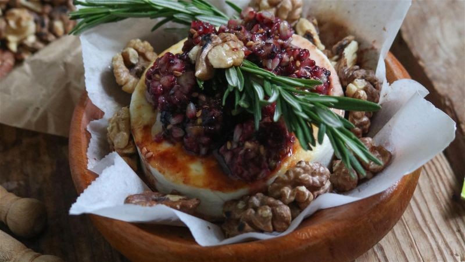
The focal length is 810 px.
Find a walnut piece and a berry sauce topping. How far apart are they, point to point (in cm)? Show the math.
Walnut piece: pixel (164, 201), depth ≈ 33.4 cm
Berry sauce topping: pixel (206, 103), depth ≈ 34.1 cm
Gap in the image plane ≈ 4.4 cm
Depth gap = 34.1 − 33.4 = 0.7 cm
Total distance = √(gap in the image plane² + depth gap²) = √(4.4² + 0.7²) = 4.5 cm
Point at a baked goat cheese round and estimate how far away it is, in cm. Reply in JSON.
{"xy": [208, 169], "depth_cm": 34.1}
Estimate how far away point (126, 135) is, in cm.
36.5
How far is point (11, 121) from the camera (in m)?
0.449
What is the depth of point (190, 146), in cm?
34.3
